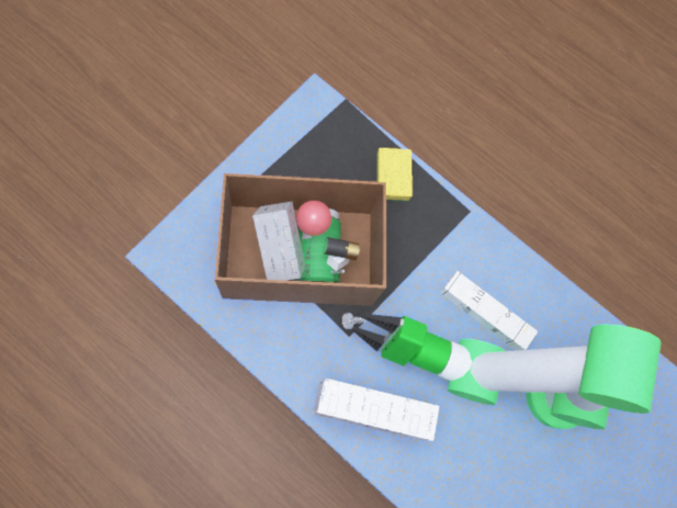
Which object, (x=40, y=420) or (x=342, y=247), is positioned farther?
(x=40, y=420)

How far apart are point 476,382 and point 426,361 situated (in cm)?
9.7

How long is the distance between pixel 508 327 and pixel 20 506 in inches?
54.19

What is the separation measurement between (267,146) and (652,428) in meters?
0.96

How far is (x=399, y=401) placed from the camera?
1079 mm

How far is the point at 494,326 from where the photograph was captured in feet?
4.09

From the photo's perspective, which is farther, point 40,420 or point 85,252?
point 85,252

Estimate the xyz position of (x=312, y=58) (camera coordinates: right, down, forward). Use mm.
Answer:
(-91, -670, 2129)

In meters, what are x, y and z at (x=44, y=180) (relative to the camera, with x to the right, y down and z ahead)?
(-0.920, -0.230, 1.924)

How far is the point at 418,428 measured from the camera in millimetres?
1070

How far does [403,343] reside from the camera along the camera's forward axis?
1.15m

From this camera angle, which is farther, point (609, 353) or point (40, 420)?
point (40, 420)

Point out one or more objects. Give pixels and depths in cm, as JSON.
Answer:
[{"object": "box", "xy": [279, 241], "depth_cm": 111.0}, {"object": "ball", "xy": [314, 218], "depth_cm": 114.5}, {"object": "battery", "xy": [341, 248], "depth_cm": 114.7}, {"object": "sponge", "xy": [395, 172], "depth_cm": 131.9}]

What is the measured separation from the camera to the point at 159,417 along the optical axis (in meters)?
1.78

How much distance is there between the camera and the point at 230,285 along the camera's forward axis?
112.6cm

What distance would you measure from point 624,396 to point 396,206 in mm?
621

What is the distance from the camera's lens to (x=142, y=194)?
1.94 meters

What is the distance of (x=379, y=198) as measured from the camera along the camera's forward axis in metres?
1.21
